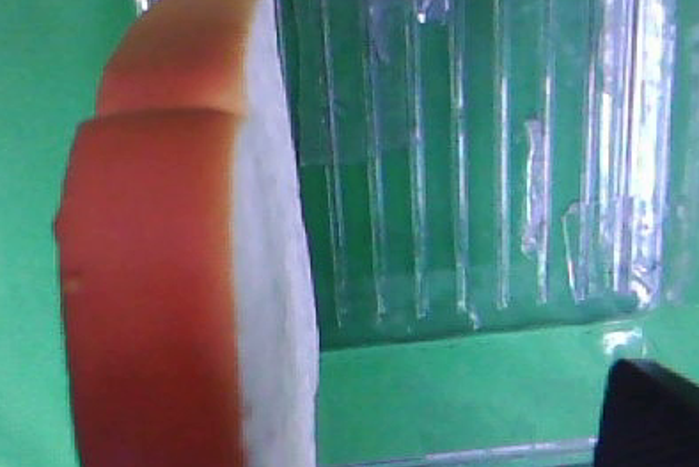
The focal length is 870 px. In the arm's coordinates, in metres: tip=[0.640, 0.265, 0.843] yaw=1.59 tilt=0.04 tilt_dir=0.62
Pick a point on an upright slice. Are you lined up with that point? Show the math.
Upright slice: at (212, 396)
Where the gripper would land: (244, 427)
Offset right in the image ≈ -0.005 m
Offset up in the image ≈ 0.020 m
Image right, in the arm's axes = (cos(yaw), sin(yaw)) = (cos(1.59), sin(1.59)) = (-0.019, 1.000)
Image up, in the arm's axes = (-sin(yaw), cos(yaw)) = (-1.000, -0.019)
Move = offset right × image right + offset up × image up = -0.005 × (-0.019, 1.000) + 0.020 × (-1.000, -0.019) = (-0.020, -0.005) m
Goal = tip + move = (0.640, 0.265) + (-0.020, -0.005) = (0.620, 0.260) m
Length of the move = √((-0.020)² + (-0.005)²) = 0.021 m
Lined up (within 0.02 m)? 0.021 ≥ 0.02, so no
